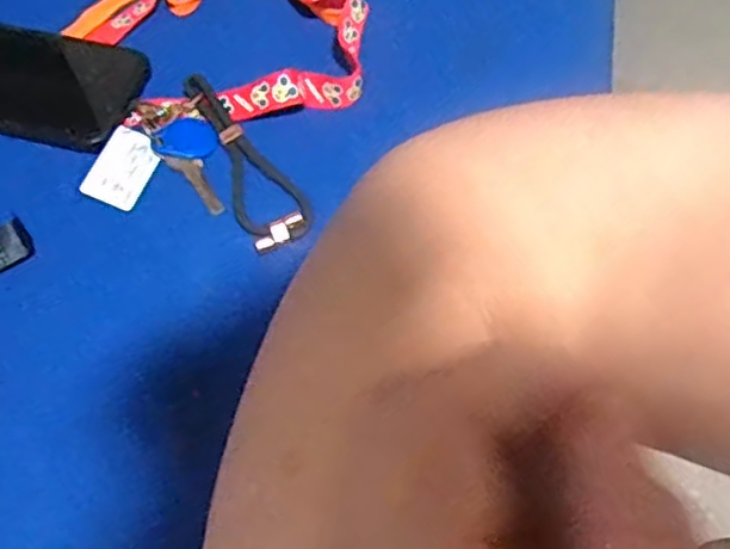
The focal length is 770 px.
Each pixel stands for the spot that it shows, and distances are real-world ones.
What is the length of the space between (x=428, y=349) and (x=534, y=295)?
3.2cm

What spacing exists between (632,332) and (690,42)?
148.6cm

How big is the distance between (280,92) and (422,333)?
0.911 ft

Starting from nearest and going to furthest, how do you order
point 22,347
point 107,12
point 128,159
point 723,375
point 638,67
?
point 723,375 < point 22,347 < point 128,159 < point 107,12 < point 638,67

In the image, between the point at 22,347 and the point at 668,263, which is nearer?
the point at 668,263

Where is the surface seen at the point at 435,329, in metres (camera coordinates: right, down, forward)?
(0.019, 0.015, 0.205)

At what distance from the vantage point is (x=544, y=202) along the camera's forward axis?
191mm

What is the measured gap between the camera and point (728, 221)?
0.159 m

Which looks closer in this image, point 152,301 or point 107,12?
point 152,301

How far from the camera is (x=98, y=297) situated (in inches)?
15.96

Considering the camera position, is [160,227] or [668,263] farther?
[160,227]

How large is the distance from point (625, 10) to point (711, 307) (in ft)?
4.763

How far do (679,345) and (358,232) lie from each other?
0.092 metres

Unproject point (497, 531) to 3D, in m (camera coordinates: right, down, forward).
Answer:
(0.021, 0.041, 0.123)

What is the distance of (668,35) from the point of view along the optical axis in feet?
4.817

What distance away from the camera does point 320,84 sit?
463 mm

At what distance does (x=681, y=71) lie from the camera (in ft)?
4.759

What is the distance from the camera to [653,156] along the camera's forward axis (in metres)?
0.178

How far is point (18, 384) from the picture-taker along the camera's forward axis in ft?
1.238

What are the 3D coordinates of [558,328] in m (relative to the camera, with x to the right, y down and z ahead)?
(0.048, 0.014, 0.191)

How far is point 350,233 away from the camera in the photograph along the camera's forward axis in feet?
0.729

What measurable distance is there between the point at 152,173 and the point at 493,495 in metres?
0.357

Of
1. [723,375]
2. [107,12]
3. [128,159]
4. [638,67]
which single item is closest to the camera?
[723,375]
